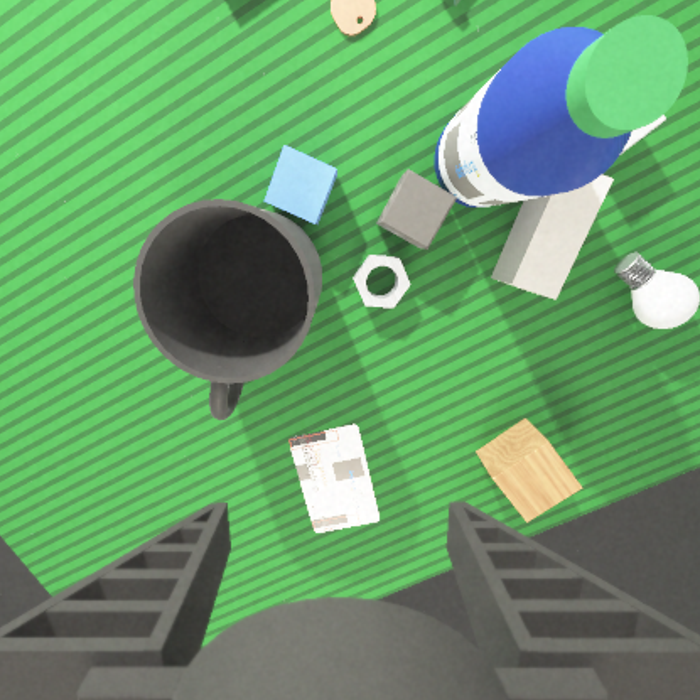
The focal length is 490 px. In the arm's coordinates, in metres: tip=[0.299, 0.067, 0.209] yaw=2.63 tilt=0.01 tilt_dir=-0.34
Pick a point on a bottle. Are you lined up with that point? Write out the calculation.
Bottle: at (560, 112)
Spot straight below the gripper: (339, 349)
Error right in the picture ≈ 0.076 m
Error up in the picture ≈ 0.117 m
Picture right, in the arm's axes = (cos(yaw), sin(yaw)) = (cos(2.63), sin(2.63)) = (-0.872, 0.490)
Picture up, in the arm's axes = (-sin(yaw), cos(yaw)) = (-0.490, -0.872)
Move = error right · picture right + error up · picture up = 0.076 · (-0.872, 0.490) + 0.117 · (-0.490, -0.872) = (-0.124, -0.065) m
Goal = tip + move = (0.299, 0.067) + (-0.124, -0.065) = (0.175, 0.002) m
Length of the move = √((-0.124)² + (-0.065)²) = 0.140 m
Lined up (within 0.02 m)? 0.140 ≥ 0.02, so no
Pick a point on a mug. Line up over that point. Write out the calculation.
Mug: at (226, 294)
Spot straight below the gripper: (339, 349)
Error right in the picture ≈ -0.078 m
Error up in the picture ≈ 0.040 m
Picture right, in the arm's axes = (cos(yaw), sin(yaw)) = (cos(2.63), sin(2.63)) = (-0.872, 0.490)
Picture up, in the arm's axes = (-sin(yaw), cos(yaw)) = (-0.490, -0.872)
Move = error right · picture right + error up · picture up = -0.078 · (-0.872, 0.490) + 0.040 · (-0.490, -0.872) = (0.048, -0.073) m
Goal = tip + move = (0.299, 0.067) + (0.048, -0.073) = (0.347, -0.006) m
Length of the move = √(0.048² + (-0.073)²) = 0.087 m
Already lined up (within 0.02 m)? 0.087 ≥ 0.02, so no
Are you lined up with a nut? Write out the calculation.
Nut: at (398, 284)
Spot straight below the gripper: (339, 349)
Error right in the picture ≈ 0.038 m
Error up in the picture ≈ 0.047 m
Picture right, in the arm's axes = (cos(yaw), sin(yaw)) = (cos(2.63), sin(2.63)) = (-0.872, 0.490)
Picture up, in the arm's axes = (-sin(yaw), cos(yaw)) = (-0.490, -0.872)
Move = error right · picture right + error up · picture up = 0.038 · (-0.872, 0.490) + 0.047 · (-0.490, -0.872) = (-0.056, -0.022) m
Goal = tip + move = (0.299, 0.067) + (-0.056, -0.022) = (0.243, 0.045) m
Length of the move = √((-0.056)² + (-0.022)²) = 0.060 m
Lined up (within 0.02 m)? 0.060 ≥ 0.02, so no
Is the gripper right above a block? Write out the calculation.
Block: at (549, 238)
Spot straight below the gripper: (339, 349)
Error right in the picture ≈ 0.121 m
Error up in the picture ≈ 0.075 m
Picture right, in the arm's axes = (cos(yaw), sin(yaw)) = (cos(2.63), sin(2.63)) = (-0.872, 0.490)
Picture up, in the arm's axes = (-sin(yaw), cos(yaw)) = (-0.490, -0.872)
Move = error right · picture right + error up · picture up = 0.121 · (-0.872, 0.490) + 0.075 · (-0.490, -0.872) = (-0.142, -0.006) m
Goal = tip + move = (0.299, 0.067) + (-0.142, -0.006) = (0.157, 0.061) m
Length of the move = √((-0.142)² + (-0.006)²) = 0.142 m
Lined up (within 0.02 m)? 0.142 ≥ 0.02, so no
